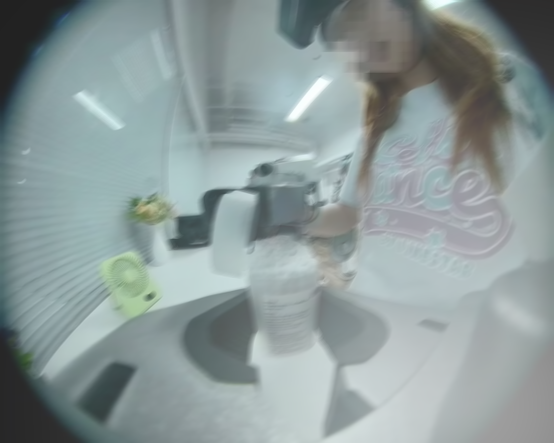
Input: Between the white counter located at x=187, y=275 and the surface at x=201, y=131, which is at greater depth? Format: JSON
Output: {"estimate": "surface at x=201, y=131"}
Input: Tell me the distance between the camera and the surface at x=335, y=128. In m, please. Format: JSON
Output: {"estimate_m": 2.74}
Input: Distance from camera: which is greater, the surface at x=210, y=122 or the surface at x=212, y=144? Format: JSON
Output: {"estimate": "surface at x=212, y=144"}
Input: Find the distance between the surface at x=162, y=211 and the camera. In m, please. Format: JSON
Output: {"estimate_m": 0.44}
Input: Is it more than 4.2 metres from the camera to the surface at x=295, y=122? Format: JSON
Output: {"estimate": false}
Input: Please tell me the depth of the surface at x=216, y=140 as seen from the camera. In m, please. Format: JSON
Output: {"estimate_m": 2.70}
